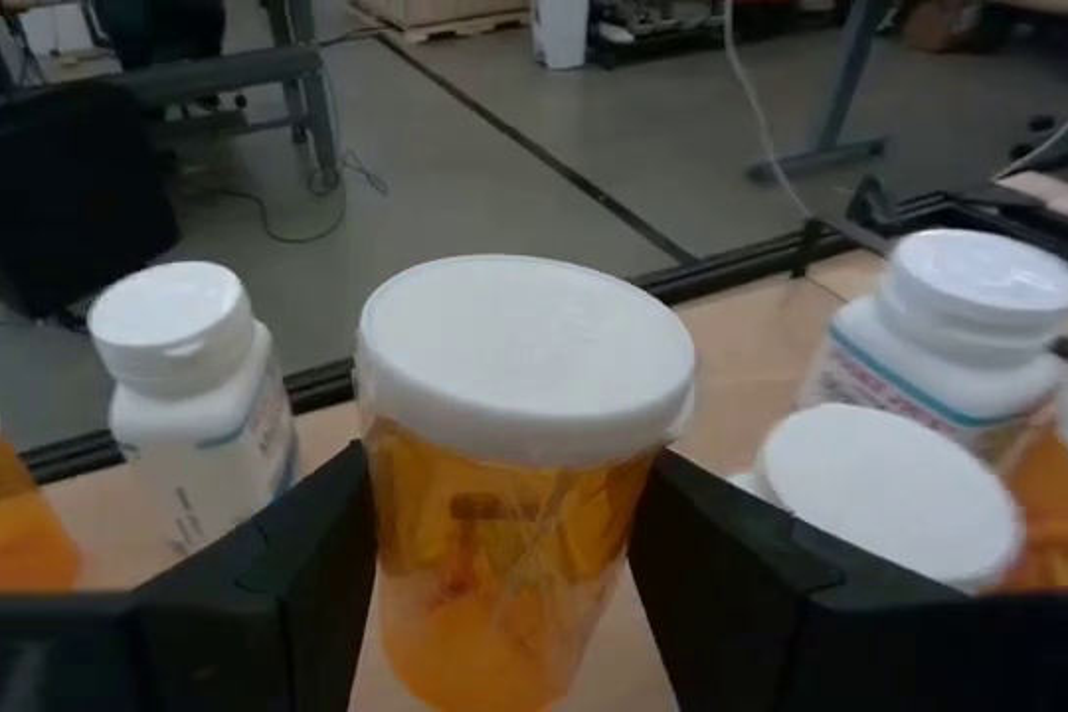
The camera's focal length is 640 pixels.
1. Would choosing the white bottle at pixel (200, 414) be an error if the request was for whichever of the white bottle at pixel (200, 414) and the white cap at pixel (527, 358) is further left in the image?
No
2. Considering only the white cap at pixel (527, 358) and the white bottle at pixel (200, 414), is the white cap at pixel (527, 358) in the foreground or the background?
The foreground
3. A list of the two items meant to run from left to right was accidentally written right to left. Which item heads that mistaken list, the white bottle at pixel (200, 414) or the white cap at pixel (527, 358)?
The white cap
